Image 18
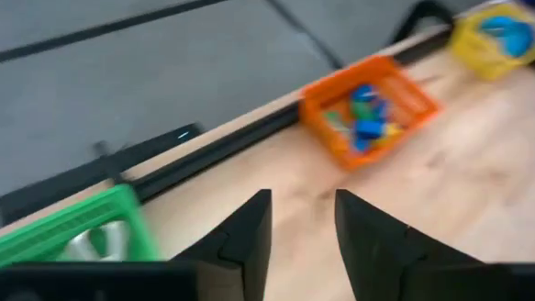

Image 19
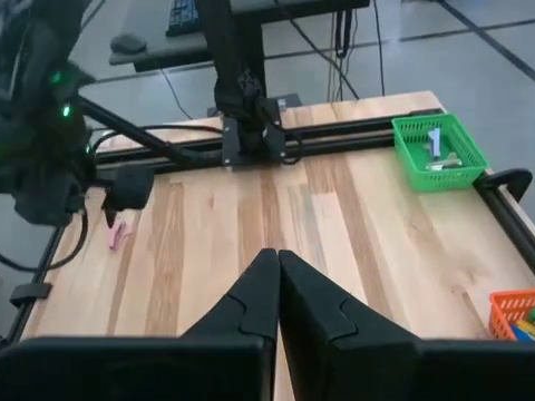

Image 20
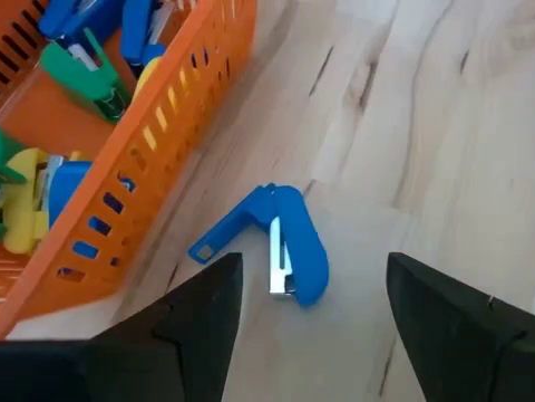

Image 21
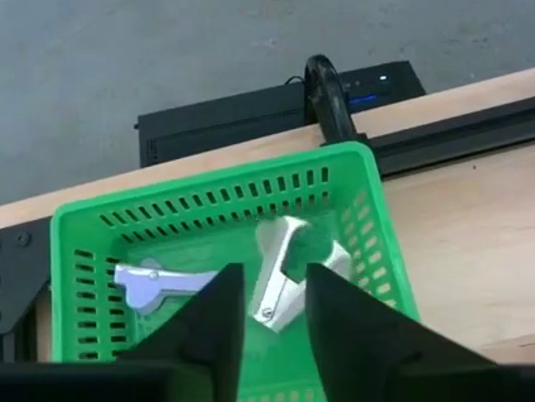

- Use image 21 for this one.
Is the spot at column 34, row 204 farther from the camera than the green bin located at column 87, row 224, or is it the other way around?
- It would be the spot at column 34, row 204.
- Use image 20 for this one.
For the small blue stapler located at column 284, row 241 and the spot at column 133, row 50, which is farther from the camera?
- That's the spot at column 133, row 50.
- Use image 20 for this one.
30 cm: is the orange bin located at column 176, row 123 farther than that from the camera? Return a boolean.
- False
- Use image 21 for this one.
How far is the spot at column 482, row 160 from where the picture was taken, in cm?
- Looks like 23.5 cm.
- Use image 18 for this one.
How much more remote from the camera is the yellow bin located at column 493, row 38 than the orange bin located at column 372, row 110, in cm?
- The yellow bin located at column 493, row 38 is 8.3 cm farther back.
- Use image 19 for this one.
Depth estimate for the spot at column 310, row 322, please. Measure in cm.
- The spot at column 310, row 322 sits about 7.0 cm away.
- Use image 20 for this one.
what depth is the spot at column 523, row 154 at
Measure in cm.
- The camera is 13.6 cm from the spot at column 523, row 154.
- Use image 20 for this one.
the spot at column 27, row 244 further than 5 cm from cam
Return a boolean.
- True
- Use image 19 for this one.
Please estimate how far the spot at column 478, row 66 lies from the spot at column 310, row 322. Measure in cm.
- Straight line: 300.6 cm.
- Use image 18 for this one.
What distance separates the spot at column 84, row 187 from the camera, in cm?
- Somewhere near 64.9 cm.
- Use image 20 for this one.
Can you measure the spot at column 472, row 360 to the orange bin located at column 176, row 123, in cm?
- approx 10.3 cm
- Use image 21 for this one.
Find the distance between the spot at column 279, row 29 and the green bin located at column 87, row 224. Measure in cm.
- 127.3 cm or so.
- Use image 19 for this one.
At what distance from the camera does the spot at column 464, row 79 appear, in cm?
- Its depth is about 245.7 cm.
